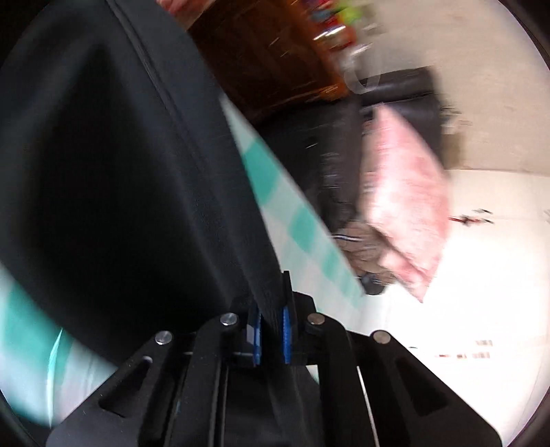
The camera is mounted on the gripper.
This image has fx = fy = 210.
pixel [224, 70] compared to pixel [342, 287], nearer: Pixel [342, 287]
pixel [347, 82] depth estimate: 56.9 centimetres
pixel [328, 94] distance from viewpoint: 60.3 centimetres
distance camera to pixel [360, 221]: 52.3 centimetres
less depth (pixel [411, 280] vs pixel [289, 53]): Pixel [289, 53]
